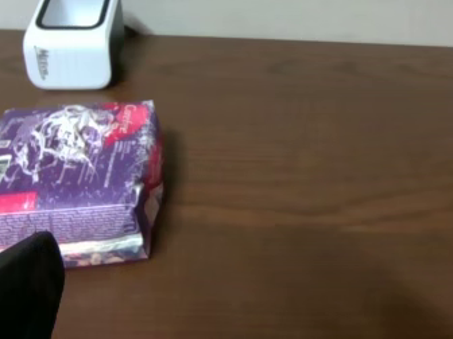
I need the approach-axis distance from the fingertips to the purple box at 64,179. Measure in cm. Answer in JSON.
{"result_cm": 15.3}
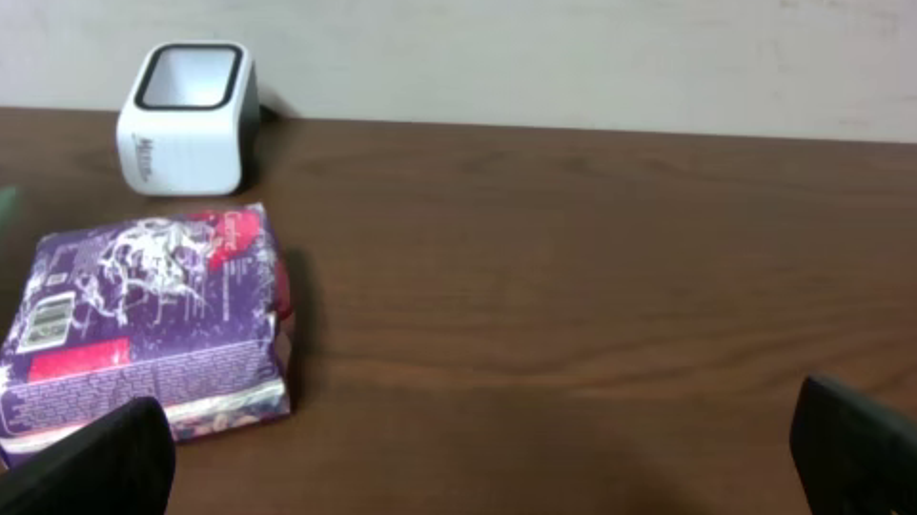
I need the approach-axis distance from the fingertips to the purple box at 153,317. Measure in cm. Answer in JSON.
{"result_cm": 15.6}
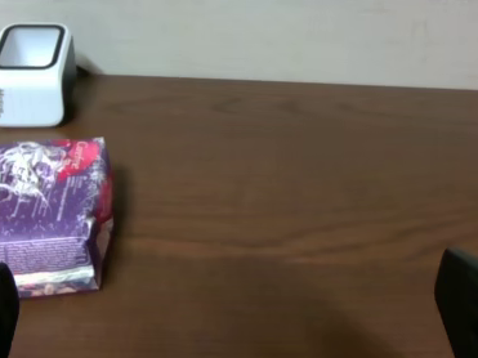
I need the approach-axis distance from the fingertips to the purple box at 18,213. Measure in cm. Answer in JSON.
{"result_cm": 15.3}
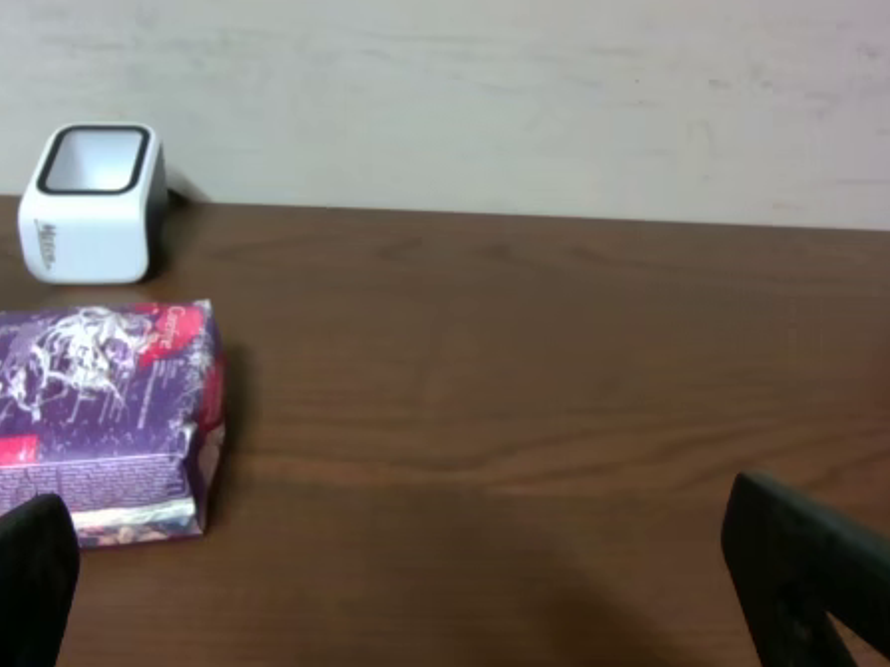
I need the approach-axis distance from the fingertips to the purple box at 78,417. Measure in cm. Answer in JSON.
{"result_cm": 15.3}
